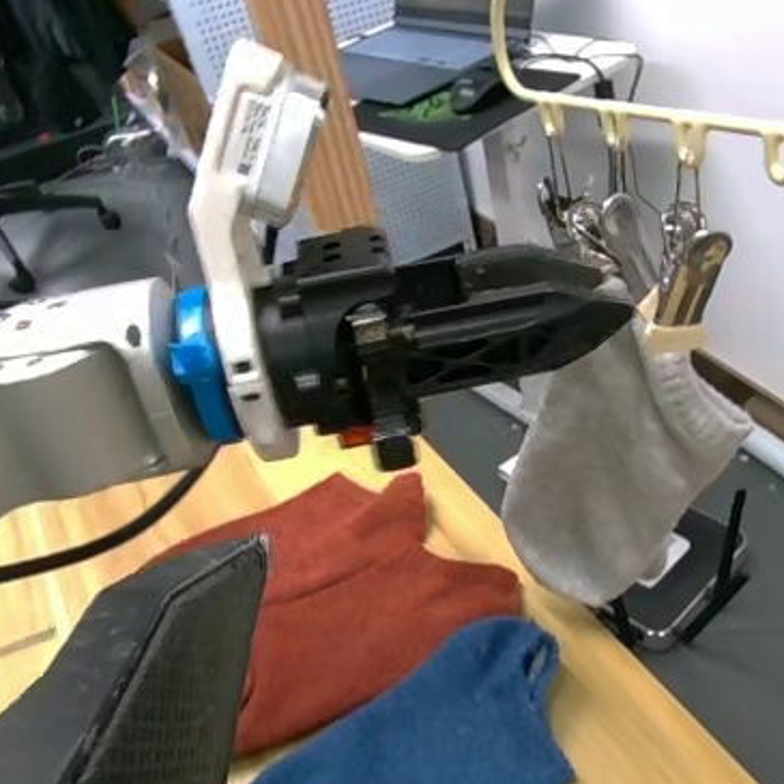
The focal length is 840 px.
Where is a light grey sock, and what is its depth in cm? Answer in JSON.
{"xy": [630, 437], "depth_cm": 34.4}
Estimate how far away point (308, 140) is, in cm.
23.9
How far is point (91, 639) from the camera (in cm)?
7.3
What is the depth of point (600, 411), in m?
0.345
